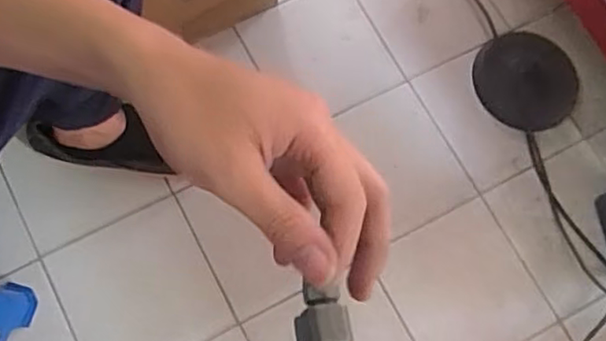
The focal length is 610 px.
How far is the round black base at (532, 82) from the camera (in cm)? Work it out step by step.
Edge pixels: (472, 81), (579, 81)
True span ~ 16.7 cm
Span in the image = 579 - 472 = 107 px
Depth = focal length * true span / span in the image = 610 * 16.7 / 107 = 95.2 cm
